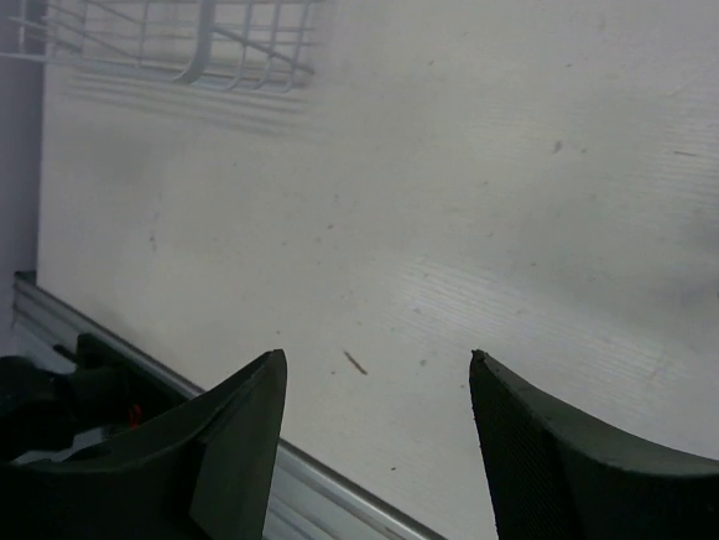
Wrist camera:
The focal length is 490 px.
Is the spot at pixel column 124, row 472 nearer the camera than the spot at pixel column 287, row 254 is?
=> yes
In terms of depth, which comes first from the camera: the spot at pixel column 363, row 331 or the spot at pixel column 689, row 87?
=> the spot at pixel column 689, row 87
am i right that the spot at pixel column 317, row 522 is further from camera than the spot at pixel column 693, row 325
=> yes
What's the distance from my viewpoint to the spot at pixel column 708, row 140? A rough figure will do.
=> around 9 inches
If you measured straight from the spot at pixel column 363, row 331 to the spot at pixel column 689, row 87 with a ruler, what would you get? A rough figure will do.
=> around 9 inches
